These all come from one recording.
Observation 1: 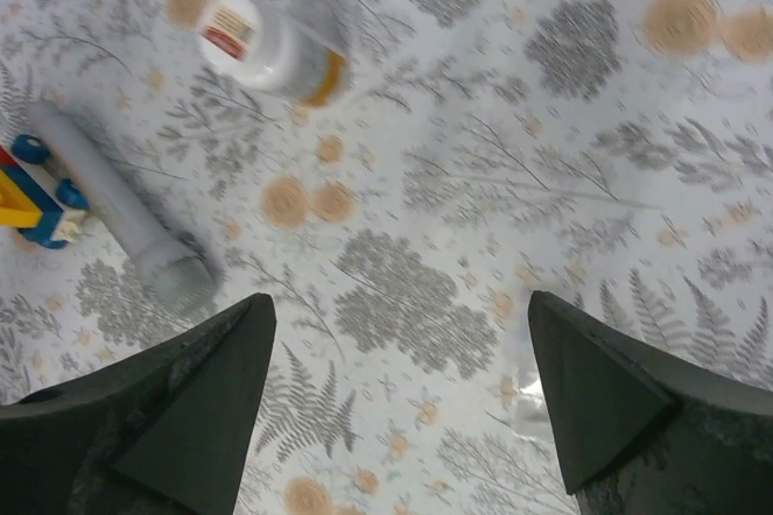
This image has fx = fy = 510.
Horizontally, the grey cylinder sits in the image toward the left.
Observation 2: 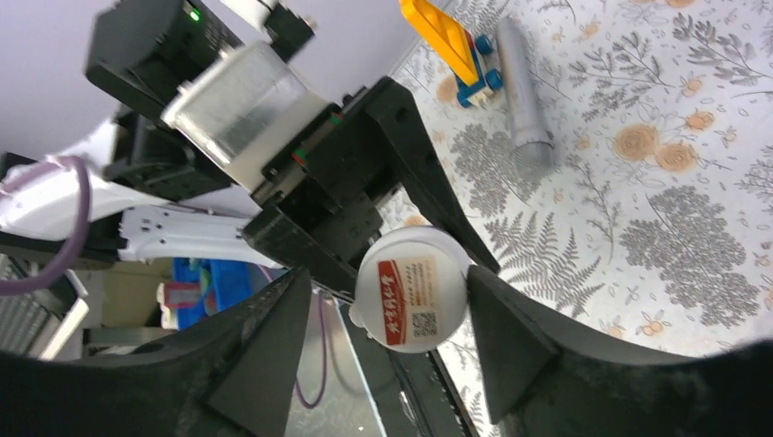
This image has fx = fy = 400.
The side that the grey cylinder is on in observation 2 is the right.
